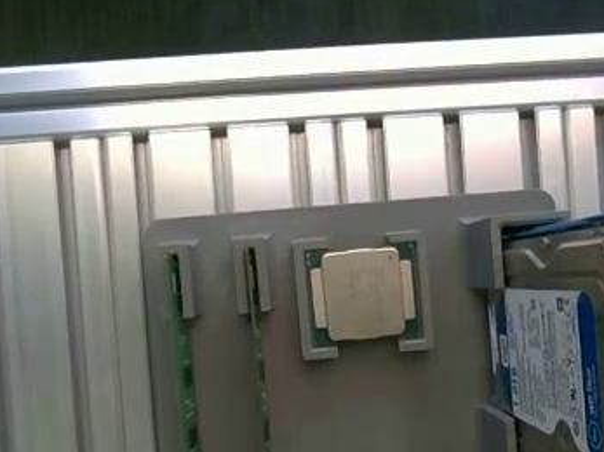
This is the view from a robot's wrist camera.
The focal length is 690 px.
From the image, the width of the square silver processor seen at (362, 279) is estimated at 4 cm.
